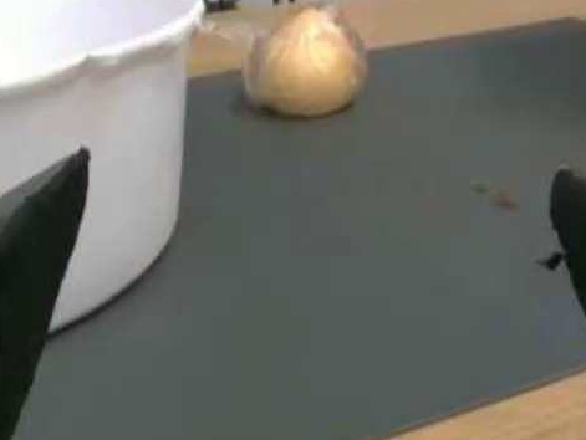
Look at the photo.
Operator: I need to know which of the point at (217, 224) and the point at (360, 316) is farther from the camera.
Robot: point at (217, 224)
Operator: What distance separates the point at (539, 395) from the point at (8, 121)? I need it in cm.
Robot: 20.7
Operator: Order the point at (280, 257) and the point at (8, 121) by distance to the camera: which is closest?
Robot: point at (8, 121)
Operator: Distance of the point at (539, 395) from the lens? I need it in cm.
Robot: 22.7
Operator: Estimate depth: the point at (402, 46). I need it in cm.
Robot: 60.3
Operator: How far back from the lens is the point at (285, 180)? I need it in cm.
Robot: 37.0
